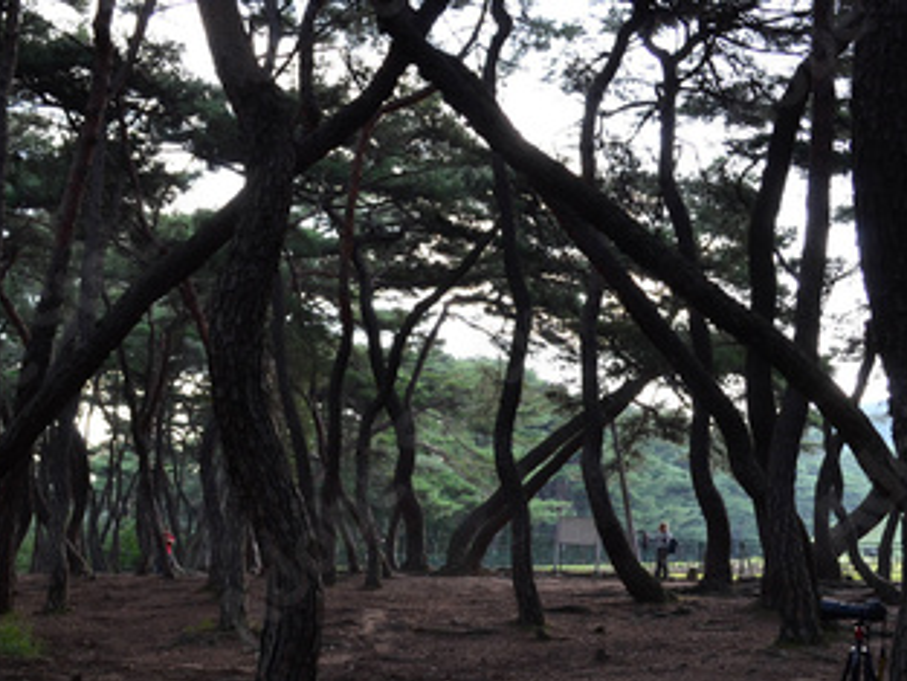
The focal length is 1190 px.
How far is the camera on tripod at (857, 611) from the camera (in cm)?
520.3
